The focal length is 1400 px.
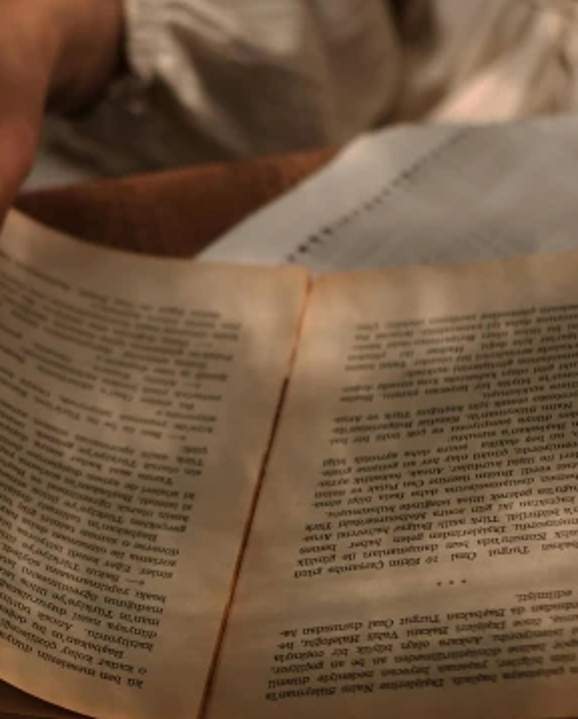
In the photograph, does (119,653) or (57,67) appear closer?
(119,653)

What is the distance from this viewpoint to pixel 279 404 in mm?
497

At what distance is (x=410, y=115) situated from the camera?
86 centimetres

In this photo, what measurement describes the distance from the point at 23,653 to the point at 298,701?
83 mm

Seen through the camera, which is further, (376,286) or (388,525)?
(376,286)

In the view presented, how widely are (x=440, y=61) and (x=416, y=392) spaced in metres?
0.38

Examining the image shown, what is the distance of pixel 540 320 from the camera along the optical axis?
50 cm

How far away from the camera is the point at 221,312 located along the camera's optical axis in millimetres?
529

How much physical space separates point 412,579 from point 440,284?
14 cm

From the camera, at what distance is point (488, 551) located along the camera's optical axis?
1.38 ft

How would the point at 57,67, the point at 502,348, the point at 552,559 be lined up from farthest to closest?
1. the point at 57,67
2. the point at 502,348
3. the point at 552,559

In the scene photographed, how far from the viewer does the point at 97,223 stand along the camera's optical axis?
61cm

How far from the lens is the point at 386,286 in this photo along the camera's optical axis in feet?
1.75

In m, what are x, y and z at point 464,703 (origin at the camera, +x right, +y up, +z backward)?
(0.05, -0.09, -0.38)

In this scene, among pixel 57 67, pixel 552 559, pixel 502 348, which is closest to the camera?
pixel 552 559

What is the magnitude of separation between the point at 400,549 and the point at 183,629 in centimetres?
7

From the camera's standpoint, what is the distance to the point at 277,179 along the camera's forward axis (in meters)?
0.63

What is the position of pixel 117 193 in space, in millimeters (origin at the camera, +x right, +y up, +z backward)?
(-76, 73, -621)

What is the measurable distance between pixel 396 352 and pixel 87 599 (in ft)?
0.48

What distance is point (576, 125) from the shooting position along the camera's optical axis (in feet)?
2.05

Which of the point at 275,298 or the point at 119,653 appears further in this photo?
the point at 275,298

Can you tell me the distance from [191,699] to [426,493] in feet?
0.33

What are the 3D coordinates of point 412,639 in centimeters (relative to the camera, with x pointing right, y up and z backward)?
(4, -8, -40)
